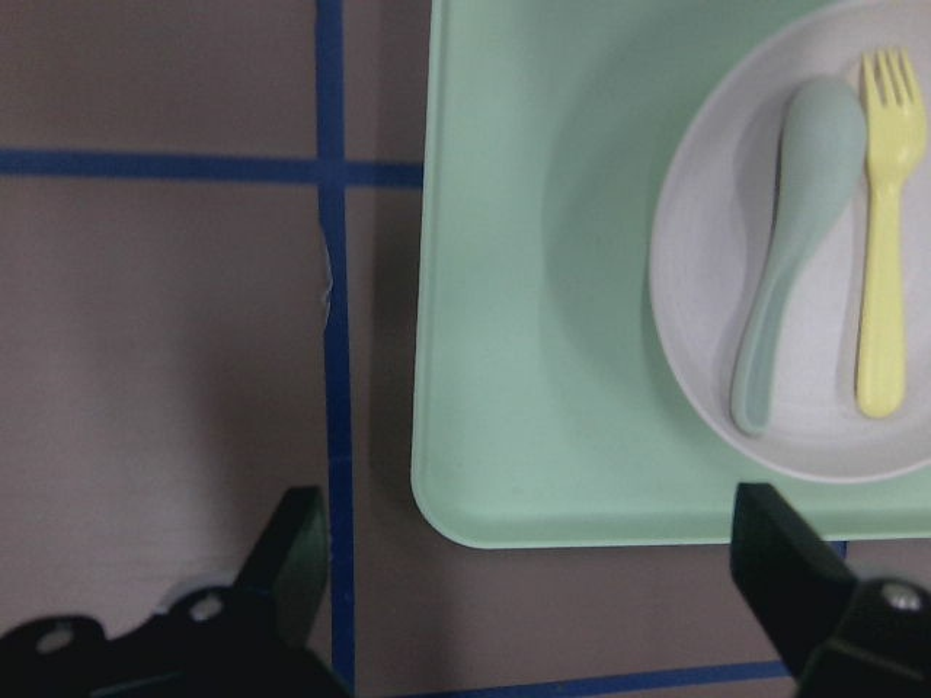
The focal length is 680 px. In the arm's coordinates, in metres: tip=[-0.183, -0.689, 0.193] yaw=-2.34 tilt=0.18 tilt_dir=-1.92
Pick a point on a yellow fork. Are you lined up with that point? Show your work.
Yellow fork: at (896, 124)
Going straight down, the gripper lands at: (461, 399)
Gap right in the image ≈ 0.171 m
Gap up in the image ≈ 0.108 m
Image right, in the arm's axes = (cos(yaw), sin(yaw)) = (cos(-2.34), sin(-2.34)) = (-0.696, -0.718)
Image up, in the arm's axes = (-sin(yaw), cos(yaw)) = (0.718, -0.696)
Move = gap right × image right + gap up × image up = 0.171 × (-0.696, -0.718) + 0.108 × (0.718, -0.696) = (-0.041, -0.198) m
Goal = tip + move = (-0.183, -0.689) + (-0.041, -0.198) = (-0.224, -0.887) m
Distance to move = √((-0.041)² + (-0.198)²) = 0.202 m
Lined up (within 0.02 m)? 0.202 ≥ 0.02, so no
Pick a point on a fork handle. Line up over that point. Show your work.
Fork handle: at (880, 359)
Going straight down, the gripper lands at: (461, 399)
Gap right in the image ≈ 0.185 m
Gap up in the image ≈ 0.010 m
Image right, in the arm's axes = (cos(yaw), sin(yaw)) = (cos(-2.34), sin(-2.34)) = (-0.696, -0.718)
Image up, in the arm's axes = (-sin(yaw), cos(yaw)) = (0.718, -0.696)
Move = gap right × image right + gap up × image up = 0.185 × (-0.696, -0.718) + 0.010 × (0.718, -0.696) = (-0.122, -0.140) m
Goal = tip + move = (-0.183, -0.689) + (-0.122, -0.140) = (-0.305, -0.829) m
Distance to move = √((-0.122)² + (-0.140)²) = 0.186 m
Already lined up (within 0.02 m)? 0.186 ≥ 0.02, so no
